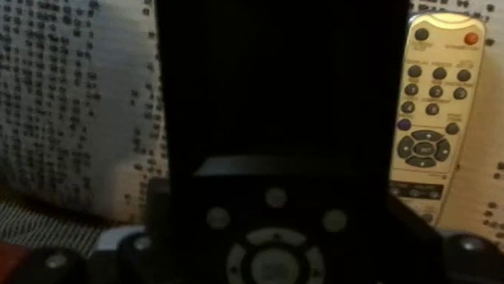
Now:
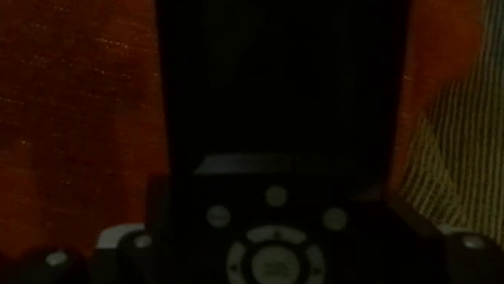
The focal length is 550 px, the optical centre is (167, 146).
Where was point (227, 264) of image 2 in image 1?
moved
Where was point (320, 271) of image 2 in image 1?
moved
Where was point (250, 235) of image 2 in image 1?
moved
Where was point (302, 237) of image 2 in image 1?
moved
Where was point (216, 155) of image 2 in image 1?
moved
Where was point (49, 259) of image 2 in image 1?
on the gripper
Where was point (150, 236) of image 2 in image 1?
on the gripper
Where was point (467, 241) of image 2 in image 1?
on the gripper
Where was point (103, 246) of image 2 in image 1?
on the gripper
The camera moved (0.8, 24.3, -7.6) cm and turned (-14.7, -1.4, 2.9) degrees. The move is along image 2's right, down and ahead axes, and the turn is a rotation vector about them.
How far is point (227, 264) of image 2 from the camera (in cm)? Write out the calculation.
In image 1: it moved, so can't triangulate
Estimated depth ≈ 14.5 cm
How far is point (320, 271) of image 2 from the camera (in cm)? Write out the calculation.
In image 1: it moved, so can't triangulate
Estimated depth ≈ 14.4 cm
